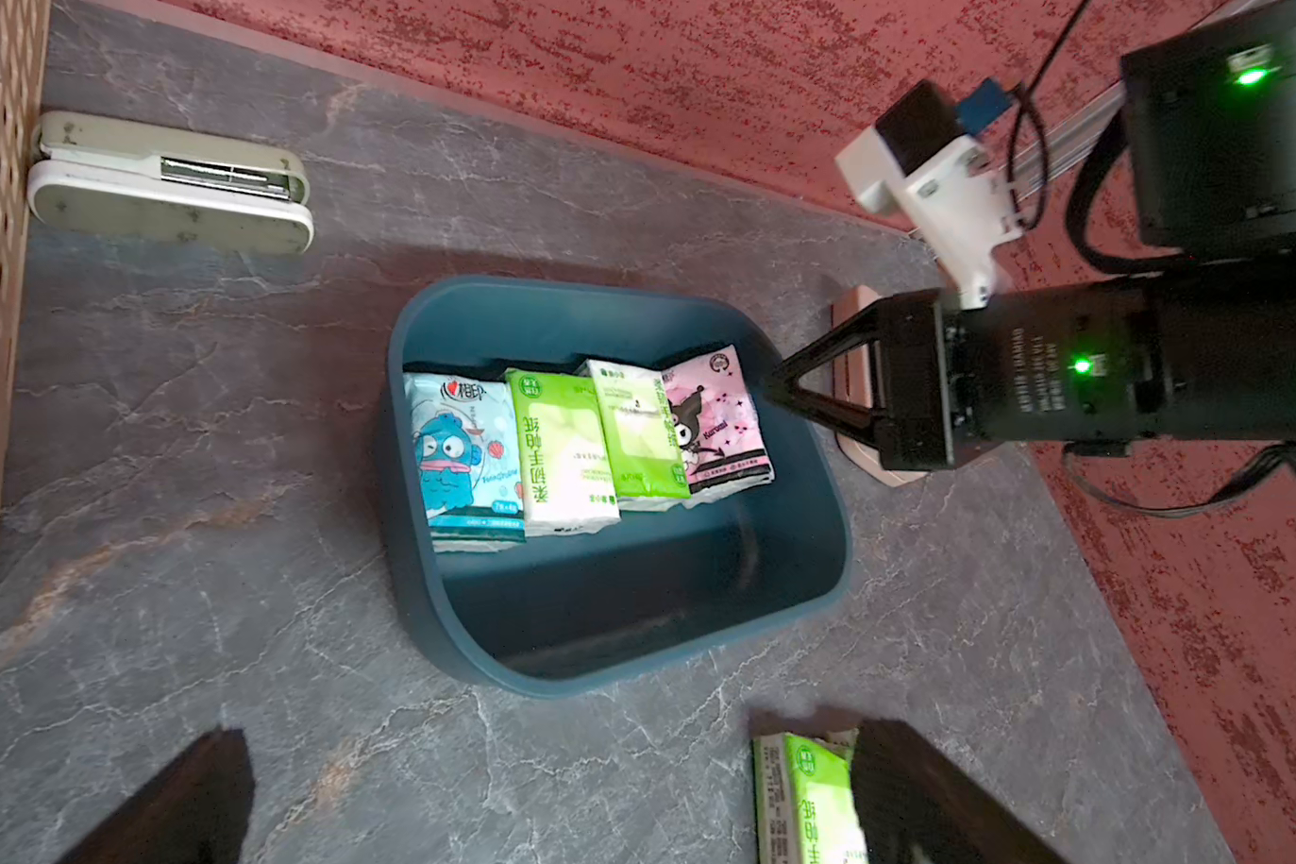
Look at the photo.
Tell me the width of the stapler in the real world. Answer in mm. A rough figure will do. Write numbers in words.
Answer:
forty-six millimetres
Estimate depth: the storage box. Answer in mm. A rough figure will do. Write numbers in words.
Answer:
three hundred nineteen millimetres
